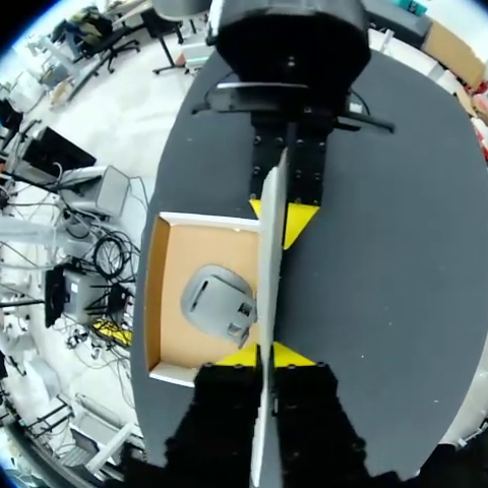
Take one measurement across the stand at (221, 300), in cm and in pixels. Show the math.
Real size: about 8.1 cm
Opposite edges: (207, 332), (235, 272)
Size in the image = sqrt((235 - 207)^2 + (332 - 272)^2) = 66 px
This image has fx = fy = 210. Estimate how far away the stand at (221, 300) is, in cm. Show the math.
Depth = focal length * real size / size in the image = 210 * 8.1 / 66 = 25.8 cm
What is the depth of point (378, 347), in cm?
25.6
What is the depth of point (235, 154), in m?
0.27
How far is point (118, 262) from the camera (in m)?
0.91
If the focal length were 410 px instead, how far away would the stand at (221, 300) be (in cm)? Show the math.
Depth = focal length * real size / size in the image = 410 * 8.1 / 66 = 50.3 cm
